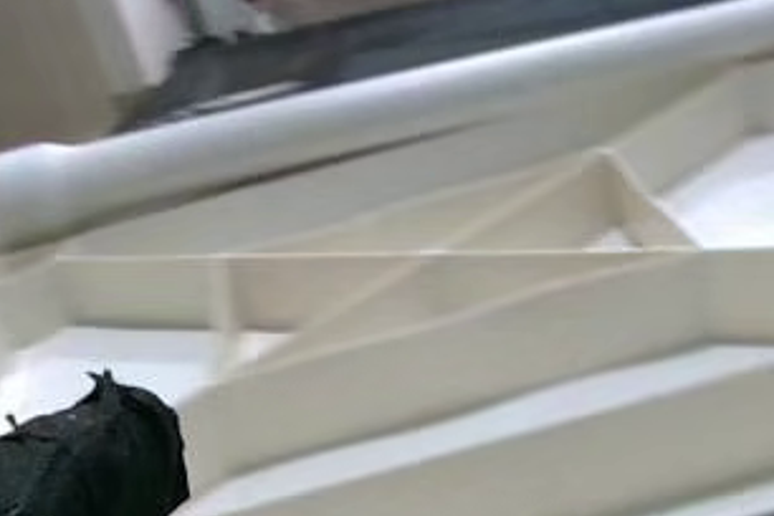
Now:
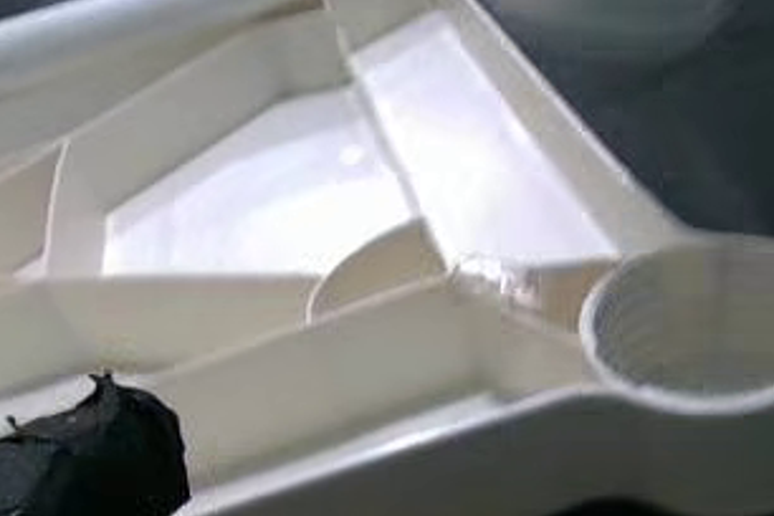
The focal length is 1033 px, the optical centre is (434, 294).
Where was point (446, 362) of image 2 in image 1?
out of view
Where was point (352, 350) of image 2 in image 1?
out of view
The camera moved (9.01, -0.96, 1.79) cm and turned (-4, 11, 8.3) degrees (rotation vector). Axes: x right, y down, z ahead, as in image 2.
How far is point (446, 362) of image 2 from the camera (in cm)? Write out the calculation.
Same point in image 1: out of view, so can't triangulate
Depth ≈ 23.1 cm
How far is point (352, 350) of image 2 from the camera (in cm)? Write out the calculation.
Same point in image 1: out of view, so can't triangulate
Depth ≈ 22.8 cm
